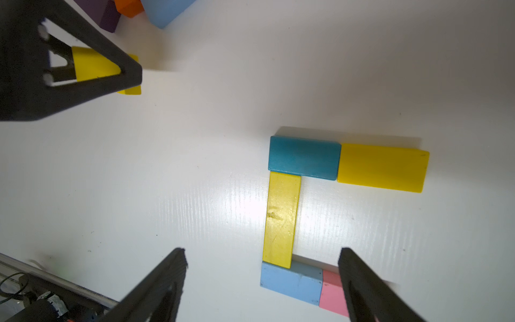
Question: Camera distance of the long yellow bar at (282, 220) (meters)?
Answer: 0.171 m

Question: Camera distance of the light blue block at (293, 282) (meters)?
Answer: 0.177 m

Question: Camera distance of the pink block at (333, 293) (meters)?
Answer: 0.167 m

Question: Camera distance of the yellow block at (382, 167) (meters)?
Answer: 0.140 m

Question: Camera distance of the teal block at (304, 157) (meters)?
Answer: 0.154 m

